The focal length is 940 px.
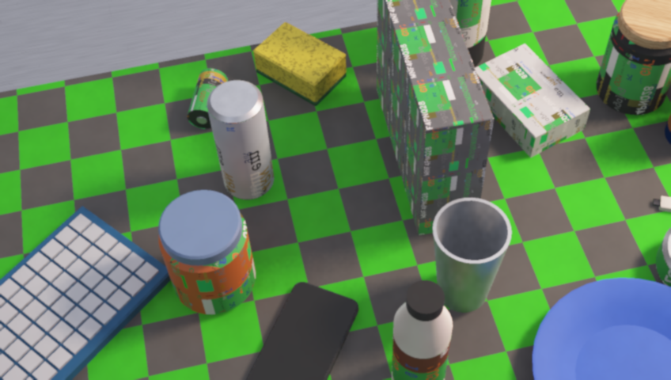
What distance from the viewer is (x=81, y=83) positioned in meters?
1.083

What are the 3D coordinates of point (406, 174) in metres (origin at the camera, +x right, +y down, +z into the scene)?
(0.072, -0.016, 0.957)

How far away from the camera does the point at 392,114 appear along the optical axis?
982 mm

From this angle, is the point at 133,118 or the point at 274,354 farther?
the point at 133,118

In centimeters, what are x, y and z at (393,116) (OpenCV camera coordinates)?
(6.0, -7.6, 97.4)

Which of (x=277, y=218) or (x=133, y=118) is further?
(x=133, y=118)

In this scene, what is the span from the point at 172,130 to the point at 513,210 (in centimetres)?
38.1

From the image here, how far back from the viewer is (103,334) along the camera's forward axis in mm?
880

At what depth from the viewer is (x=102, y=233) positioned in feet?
3.093

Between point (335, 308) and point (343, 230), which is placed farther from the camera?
point (343, 230)

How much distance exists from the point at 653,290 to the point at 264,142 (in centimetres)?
39.7

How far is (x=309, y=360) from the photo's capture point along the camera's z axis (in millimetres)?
864

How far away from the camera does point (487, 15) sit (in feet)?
3.369

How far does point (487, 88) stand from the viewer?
1.015 metres

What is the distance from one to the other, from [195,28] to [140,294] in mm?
1261

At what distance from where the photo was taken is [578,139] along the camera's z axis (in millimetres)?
1012

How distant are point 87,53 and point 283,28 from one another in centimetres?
108.7
